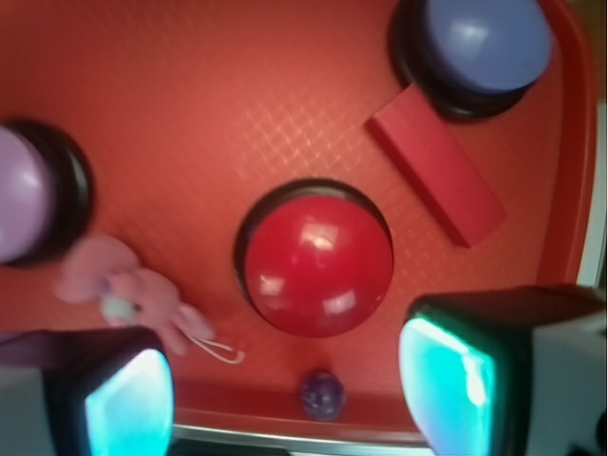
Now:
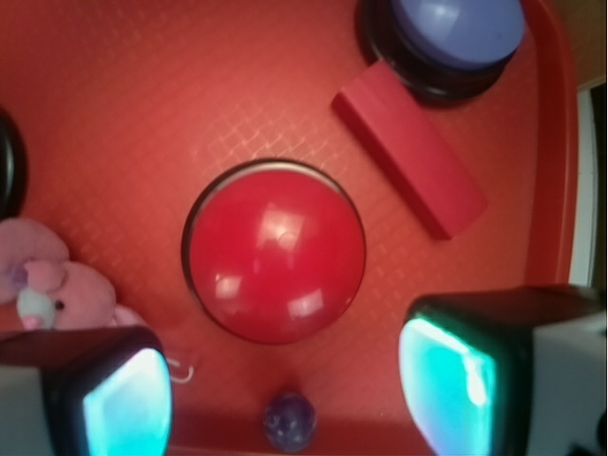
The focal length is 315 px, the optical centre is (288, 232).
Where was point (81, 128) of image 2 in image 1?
[139, 149]
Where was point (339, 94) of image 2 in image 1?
[373, 119]
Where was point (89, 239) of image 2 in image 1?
[153, 247]
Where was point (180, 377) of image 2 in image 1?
[231, 359]
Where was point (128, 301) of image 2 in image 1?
[189, 300]
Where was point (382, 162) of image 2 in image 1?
[409, 178]
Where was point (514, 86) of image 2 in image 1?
[539, 99]
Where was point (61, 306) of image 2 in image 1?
[138, 308]
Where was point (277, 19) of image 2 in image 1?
[314, 40]
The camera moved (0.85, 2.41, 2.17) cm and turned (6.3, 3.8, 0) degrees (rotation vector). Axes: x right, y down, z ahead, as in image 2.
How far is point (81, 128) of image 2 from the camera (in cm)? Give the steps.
In image 1: (139, 149)
Lens distortion: too large to triangulate
Depth ~ 14.9 cm
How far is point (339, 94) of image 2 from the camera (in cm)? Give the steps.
In image 1: (373, 119)
Lens distortion: small
Without the rotation = (373, 119) rotated by (-6.3, -3.8, 0) degrees = (349, 158)
Shift in y = 158 - 94 = 64 px
Pixels from centre = 158 - 232 = -74 px
Depth = (focal length * move down - pixels from centre * move ahead) / shift = (315 * 2.41 - (-74) * 2.17) / 64 = (759.15 - (-160.58)) / 64 = 919.73 / 64 = 14.4 cm
